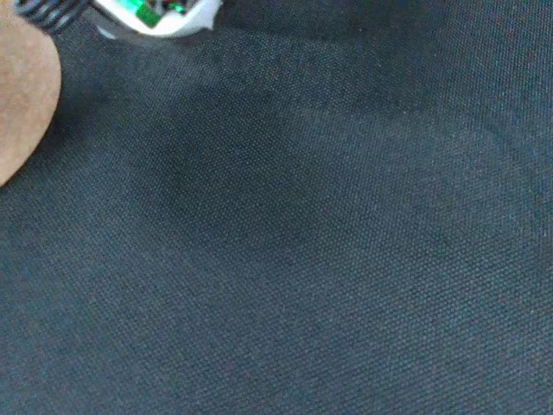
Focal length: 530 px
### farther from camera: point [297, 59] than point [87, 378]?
Yes.

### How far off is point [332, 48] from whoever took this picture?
13.7cm.

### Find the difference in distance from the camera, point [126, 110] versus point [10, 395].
3.0cm.

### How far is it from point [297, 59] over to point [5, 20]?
6.7cm.

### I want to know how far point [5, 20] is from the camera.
11.1cm.

